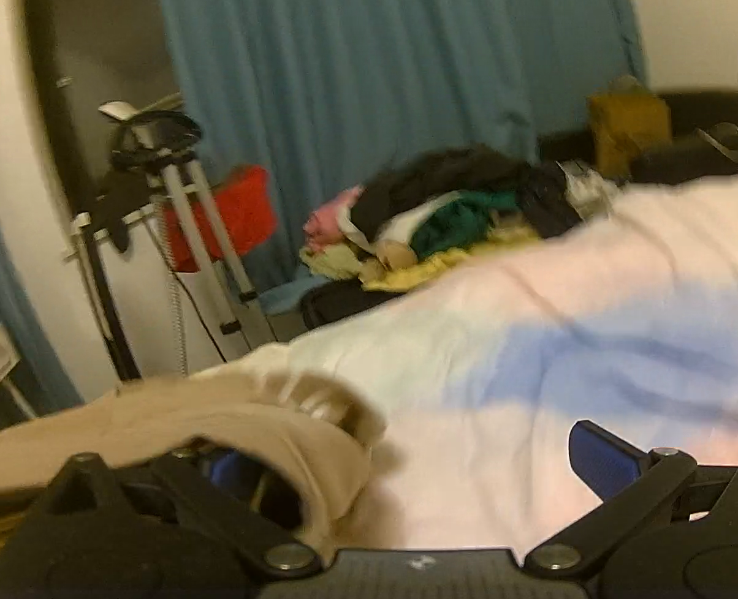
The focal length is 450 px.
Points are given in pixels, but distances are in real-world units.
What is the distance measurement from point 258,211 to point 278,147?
401 mm

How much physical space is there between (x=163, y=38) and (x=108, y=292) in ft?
3.422

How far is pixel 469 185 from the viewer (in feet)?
3.718

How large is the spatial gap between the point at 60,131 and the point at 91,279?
90.9cm

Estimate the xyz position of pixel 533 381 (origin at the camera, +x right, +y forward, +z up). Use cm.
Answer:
(14.0, 36.8, -7.0)

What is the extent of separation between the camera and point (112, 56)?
1384 millimetres

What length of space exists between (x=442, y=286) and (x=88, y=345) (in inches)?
63.31

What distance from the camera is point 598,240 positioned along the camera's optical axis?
1.765 ft

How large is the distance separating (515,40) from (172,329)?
63.66 inches

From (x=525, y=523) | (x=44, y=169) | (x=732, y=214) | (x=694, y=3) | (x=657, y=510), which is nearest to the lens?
(x=657, y=510)

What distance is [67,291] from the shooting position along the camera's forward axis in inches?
59.52

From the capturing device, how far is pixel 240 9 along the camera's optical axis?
122.7 centimetres

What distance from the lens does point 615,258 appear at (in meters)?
0.482

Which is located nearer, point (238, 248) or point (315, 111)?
point (238, 248)

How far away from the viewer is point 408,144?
1481 millimetres

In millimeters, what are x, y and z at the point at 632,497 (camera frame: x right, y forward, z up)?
(45, 64, -35)

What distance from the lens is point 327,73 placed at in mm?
1371

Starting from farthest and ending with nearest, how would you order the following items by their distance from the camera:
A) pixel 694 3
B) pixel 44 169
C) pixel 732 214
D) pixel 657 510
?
pixel 44 169
pixel 694 3
pixel 732 214
pixel 657 510

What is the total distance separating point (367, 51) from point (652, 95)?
0.997m

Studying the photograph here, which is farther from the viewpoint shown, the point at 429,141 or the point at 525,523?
the point at 429,141

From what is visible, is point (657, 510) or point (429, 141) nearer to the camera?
point (657, 510)

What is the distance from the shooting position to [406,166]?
1162 millimetres

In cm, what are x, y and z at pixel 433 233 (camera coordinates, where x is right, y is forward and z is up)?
(16.0, 112.5, 16.5)
